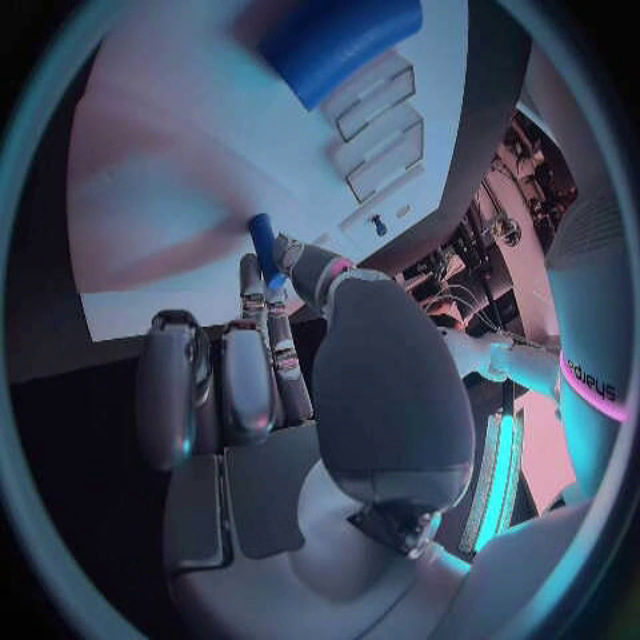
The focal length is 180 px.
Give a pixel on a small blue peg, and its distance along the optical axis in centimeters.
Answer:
(263, 246), 11.6 centimeters

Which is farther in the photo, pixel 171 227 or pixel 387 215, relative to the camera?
pixel 387 215

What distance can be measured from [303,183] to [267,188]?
0.029 m

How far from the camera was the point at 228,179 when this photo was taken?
90 millimetres

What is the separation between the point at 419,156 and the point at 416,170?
5.2 cm

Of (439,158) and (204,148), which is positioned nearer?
(204,148)

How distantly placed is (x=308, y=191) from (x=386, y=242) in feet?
0.741

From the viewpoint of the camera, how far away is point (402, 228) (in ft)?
0.924

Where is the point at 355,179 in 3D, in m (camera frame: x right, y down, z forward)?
(0.029, -0.083, 0.116)

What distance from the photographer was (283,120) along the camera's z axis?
75 mm

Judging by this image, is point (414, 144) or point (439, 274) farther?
point (439, 274)

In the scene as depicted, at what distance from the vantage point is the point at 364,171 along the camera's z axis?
0.376 ft

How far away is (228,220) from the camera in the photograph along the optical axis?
118 mm

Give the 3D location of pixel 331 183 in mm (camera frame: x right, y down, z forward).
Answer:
(13, -92, 135)

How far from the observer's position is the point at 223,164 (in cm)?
8.0

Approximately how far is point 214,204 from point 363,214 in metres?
0.152

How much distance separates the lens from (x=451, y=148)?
0.438 ft

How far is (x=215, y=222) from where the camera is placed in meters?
0.111
